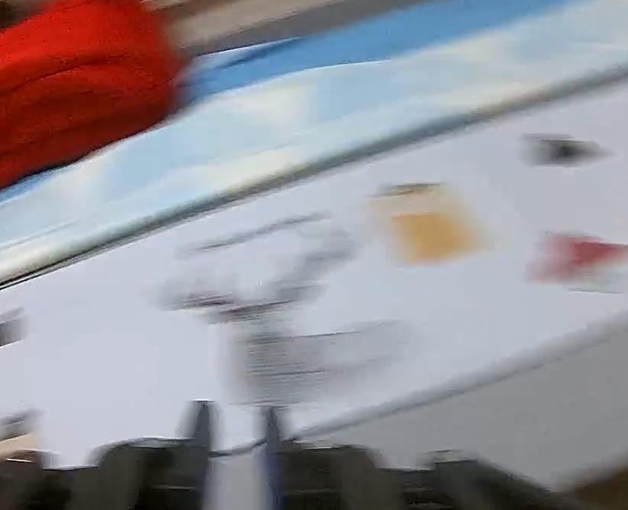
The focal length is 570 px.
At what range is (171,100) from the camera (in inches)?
33.68

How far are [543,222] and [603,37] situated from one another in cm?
42.4

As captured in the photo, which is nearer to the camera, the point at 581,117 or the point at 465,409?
the point at 465,409

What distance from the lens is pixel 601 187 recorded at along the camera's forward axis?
0.454 m

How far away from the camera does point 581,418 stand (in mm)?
296

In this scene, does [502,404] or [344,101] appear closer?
[502,404]

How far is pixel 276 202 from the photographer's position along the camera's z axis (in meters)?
0.583

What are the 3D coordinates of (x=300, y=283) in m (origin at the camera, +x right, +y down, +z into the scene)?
(-0.011, 0.023, 0.468)

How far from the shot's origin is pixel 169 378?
1.369 ft

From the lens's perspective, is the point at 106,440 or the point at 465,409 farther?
the point at 106,440

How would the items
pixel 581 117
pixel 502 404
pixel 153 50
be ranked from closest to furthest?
pixel 502 404
pixel 581 117
pixel 153 50

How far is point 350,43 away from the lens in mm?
929

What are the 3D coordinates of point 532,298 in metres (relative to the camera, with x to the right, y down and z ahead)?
(0.155, 0.029, 0.381)

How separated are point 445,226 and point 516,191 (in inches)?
3.05

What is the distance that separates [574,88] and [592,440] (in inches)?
18.17

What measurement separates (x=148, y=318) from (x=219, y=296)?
0.068 meters

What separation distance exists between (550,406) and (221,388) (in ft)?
0.735

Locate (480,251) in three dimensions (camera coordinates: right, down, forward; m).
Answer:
(0.132, -0.004, 0.438)

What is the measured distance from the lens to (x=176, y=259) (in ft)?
1.809

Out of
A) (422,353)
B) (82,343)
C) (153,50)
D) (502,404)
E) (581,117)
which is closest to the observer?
(502,404)

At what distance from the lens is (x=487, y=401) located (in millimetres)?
326

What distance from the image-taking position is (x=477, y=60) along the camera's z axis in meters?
0.734

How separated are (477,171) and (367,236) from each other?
0.132 meters
